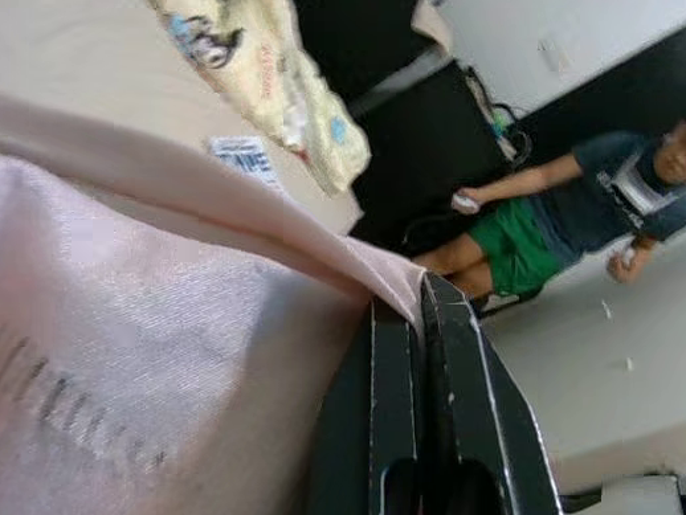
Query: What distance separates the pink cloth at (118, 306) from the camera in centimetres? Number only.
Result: 8.7
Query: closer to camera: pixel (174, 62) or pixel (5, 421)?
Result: pixel (5, 421)
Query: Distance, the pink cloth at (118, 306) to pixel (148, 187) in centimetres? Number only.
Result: 3.2
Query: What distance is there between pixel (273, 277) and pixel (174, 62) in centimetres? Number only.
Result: 102.5
